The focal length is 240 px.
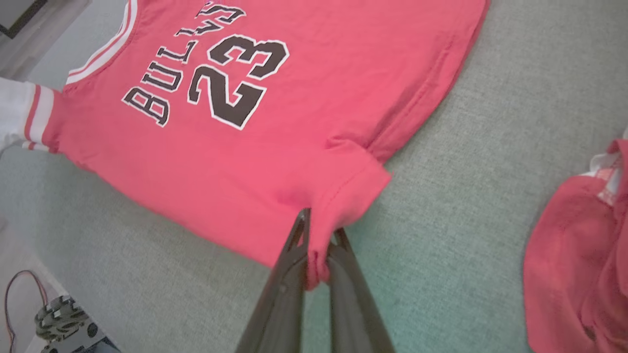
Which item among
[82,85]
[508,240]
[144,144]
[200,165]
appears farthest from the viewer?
[82,85]

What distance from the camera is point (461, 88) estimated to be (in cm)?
17.0

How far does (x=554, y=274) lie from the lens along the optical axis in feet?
0.397

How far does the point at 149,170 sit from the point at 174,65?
0.122 meters

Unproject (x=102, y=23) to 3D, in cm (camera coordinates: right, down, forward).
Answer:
(-31.5, -25.6, 34.0)

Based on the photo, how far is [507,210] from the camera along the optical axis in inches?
5.52

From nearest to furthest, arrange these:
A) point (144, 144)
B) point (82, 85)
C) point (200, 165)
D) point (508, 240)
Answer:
1. point (508, 240)
2. point (200, 165)
3. point (144, 144)
4. point (82, 85)

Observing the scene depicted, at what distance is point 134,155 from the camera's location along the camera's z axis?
20.1 cm

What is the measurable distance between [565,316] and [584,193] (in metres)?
0.064

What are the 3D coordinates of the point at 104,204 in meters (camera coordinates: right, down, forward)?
(-0.199, 0.008, 0.225)

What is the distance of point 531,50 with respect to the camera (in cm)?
17.2

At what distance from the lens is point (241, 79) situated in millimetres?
214

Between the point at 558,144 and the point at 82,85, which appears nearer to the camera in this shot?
the point at 558,144

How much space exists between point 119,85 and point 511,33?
37.1 cm

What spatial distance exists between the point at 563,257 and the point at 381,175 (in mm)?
109

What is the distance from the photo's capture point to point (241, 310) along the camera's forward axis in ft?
0.542

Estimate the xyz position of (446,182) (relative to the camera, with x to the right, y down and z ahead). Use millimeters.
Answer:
(83, -8, 152)

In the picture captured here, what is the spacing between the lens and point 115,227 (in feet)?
0.704

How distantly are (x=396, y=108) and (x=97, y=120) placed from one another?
27.9 centimetres

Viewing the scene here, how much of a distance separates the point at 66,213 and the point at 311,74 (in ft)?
0.928

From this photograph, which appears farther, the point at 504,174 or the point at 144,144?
the point at 144,144

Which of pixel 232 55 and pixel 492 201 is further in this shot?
pixel 232 55

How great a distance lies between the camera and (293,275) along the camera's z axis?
0.232 feet
